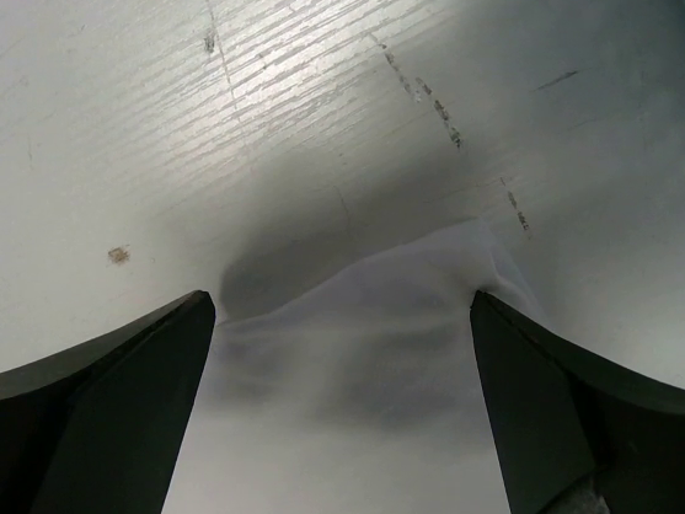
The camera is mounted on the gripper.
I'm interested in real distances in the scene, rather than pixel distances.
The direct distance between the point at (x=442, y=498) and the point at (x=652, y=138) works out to 14 centimeters.
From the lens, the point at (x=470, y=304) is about 15 centimeters away.
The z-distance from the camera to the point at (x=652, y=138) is 13 centimeters.
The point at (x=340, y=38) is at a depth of 13 centimeters.
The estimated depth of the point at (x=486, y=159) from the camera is 14 centimeters.
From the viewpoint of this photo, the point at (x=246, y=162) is 14 centimeters away.
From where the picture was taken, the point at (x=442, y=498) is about 18 centimeters away.
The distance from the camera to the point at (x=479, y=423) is 17 centimeters.
